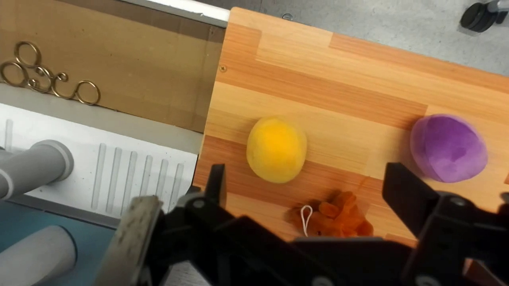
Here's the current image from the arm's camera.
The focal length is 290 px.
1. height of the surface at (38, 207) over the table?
0.037 metres
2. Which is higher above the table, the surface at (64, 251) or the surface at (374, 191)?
the surface at (64, 251)
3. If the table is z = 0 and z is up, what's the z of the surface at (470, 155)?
0.069 metres
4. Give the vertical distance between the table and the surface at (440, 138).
0.057 metres
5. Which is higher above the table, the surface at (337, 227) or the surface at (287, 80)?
the surface at (337, 227)
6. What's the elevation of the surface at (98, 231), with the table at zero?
0.045 metres
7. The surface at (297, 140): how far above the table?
0.050 metres
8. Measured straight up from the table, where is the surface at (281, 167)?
0.052 metres
